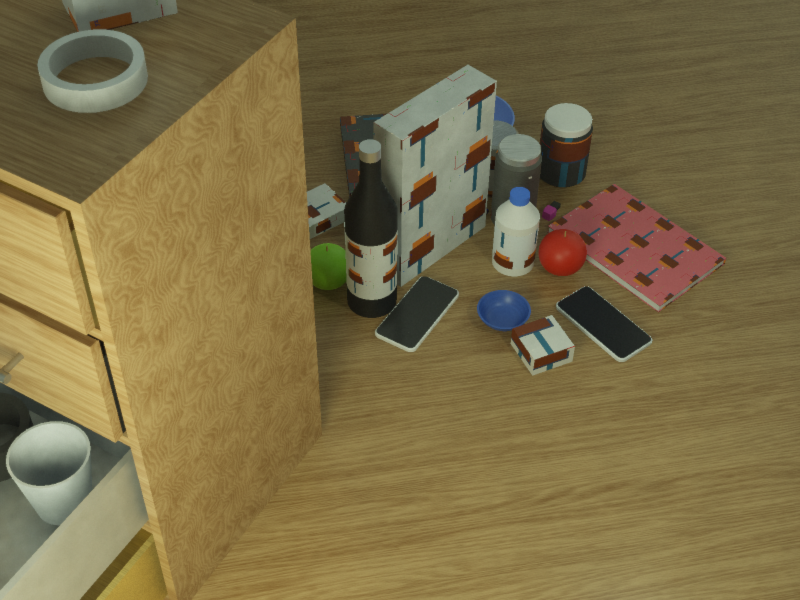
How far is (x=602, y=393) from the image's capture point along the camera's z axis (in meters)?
1.732

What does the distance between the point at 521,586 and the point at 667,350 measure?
463 millimetres

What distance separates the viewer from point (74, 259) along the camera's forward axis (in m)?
1.058

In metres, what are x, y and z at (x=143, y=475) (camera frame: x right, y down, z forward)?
(-0.272, 0.186, 1.282)

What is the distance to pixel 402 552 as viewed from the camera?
1548 millimetres

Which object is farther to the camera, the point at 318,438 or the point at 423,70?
the point at 423,70

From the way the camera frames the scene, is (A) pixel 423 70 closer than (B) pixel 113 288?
No

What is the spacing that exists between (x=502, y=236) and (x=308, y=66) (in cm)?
63.9

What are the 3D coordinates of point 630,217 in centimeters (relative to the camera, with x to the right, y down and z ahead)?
(37.5, -13.4, 196.9)

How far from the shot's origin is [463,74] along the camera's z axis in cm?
177.1

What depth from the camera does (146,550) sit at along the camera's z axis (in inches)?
54.88

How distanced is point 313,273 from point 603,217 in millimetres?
491

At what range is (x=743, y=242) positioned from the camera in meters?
1.951

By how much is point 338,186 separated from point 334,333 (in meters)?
0.333

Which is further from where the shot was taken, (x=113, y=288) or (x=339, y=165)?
(x=339, y=165)

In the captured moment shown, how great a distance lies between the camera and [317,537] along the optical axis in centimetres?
156.3

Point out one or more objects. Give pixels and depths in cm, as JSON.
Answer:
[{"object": "book", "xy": [640, 247], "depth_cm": 192.0}]

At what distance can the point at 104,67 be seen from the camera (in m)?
1.133
